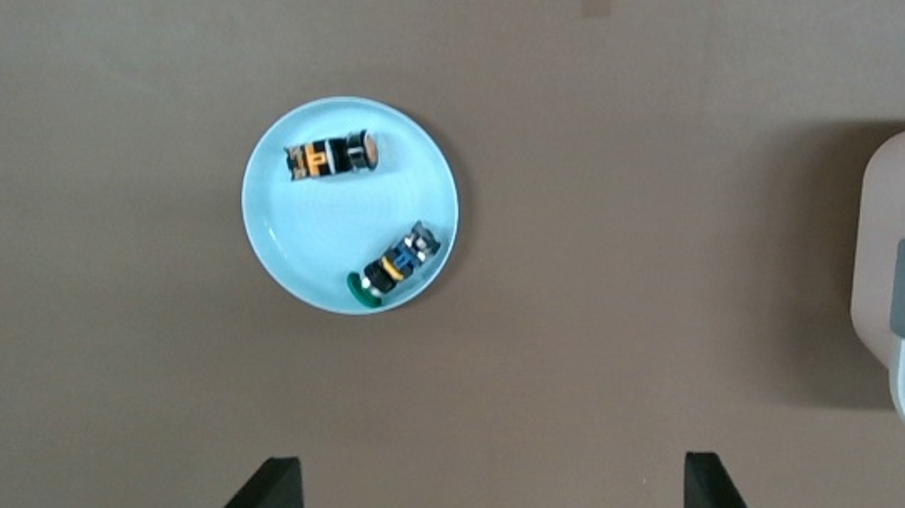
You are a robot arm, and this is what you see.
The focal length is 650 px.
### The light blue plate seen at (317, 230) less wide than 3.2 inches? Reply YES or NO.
NO

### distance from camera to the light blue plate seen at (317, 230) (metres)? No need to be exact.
0.56

